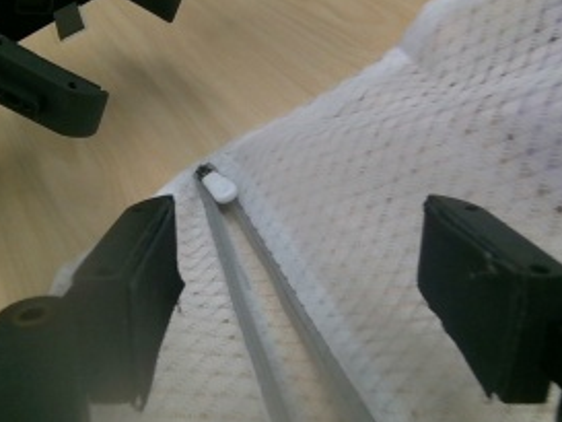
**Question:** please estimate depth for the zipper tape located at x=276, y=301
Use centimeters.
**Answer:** about 17.2 cm

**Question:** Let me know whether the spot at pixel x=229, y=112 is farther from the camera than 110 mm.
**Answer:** yes

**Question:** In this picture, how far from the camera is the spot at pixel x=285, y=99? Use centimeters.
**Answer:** about 23.5 cm

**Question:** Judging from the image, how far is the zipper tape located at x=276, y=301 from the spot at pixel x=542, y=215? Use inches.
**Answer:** about 3.9 in

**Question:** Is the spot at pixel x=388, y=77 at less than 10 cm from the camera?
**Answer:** no

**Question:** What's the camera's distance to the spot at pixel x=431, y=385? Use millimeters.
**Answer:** about 140 mm

